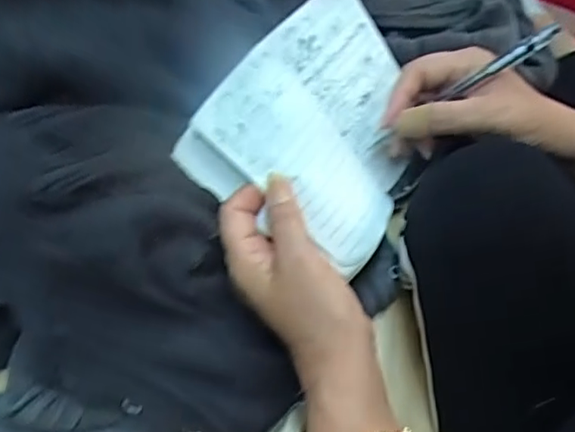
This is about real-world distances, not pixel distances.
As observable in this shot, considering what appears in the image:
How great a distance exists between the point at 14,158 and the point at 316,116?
0.606ft

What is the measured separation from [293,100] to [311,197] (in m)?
0.067

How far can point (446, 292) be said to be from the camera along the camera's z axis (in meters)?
0.413

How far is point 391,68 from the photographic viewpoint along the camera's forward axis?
42.9 cm

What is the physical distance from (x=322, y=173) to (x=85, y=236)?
14.9cm

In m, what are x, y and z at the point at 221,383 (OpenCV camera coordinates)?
(-0.036, 0.093, 0.327)

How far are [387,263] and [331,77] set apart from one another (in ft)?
0.434

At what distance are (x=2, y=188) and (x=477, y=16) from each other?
0.335m

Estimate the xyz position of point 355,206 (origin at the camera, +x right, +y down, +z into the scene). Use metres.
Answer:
(0.044, -0.006, 0.379)

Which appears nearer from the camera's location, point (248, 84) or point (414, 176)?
point (248, 84)

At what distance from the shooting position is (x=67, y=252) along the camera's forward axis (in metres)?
0.301

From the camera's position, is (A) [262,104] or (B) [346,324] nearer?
(B) [346,324]

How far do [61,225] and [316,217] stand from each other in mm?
145

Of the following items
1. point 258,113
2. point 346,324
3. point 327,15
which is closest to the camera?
point 346,324

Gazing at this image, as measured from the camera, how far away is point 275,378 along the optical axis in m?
0.332

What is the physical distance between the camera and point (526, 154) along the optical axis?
1.255 ft

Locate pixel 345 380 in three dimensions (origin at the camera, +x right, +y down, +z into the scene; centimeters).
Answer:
(3.0, 8.4, 30.2)

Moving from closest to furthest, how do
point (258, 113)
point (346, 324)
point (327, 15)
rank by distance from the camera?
1. point (346, 324)
2. point (258, 113)
3. point (327, 15)

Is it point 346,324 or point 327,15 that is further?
point 327,15

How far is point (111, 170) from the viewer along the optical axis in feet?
1.054

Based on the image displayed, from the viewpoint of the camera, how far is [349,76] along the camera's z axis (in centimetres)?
40.6

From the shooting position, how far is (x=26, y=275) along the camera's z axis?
29.8cm

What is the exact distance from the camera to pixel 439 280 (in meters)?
0.408
